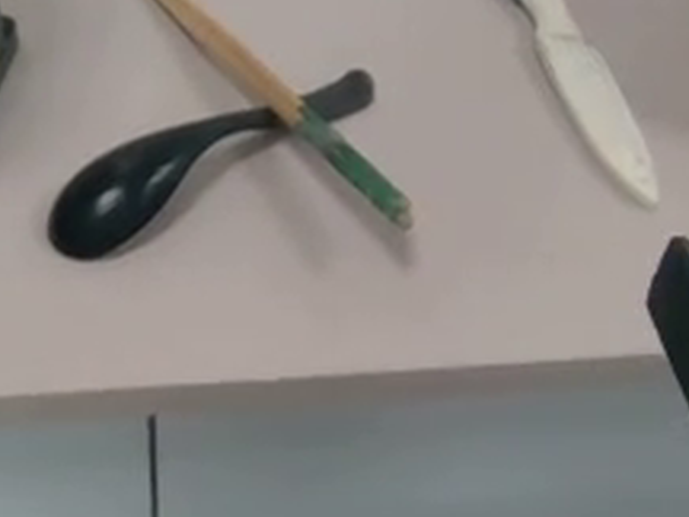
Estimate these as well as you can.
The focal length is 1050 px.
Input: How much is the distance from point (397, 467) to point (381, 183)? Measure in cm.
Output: 13.0 centimetres.
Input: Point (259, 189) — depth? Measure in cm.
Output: 44.2 centimetres.
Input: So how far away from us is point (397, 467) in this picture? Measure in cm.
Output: 46.4 centimetres.
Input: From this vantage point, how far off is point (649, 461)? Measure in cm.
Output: 49.8 centimetres.
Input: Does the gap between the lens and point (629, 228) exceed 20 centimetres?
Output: Yep.
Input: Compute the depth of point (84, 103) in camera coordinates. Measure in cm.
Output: 47.2 centimetres.
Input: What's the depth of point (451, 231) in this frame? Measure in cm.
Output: 44.2 centimetres.
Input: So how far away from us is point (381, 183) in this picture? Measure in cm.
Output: 41.8 centimetres.
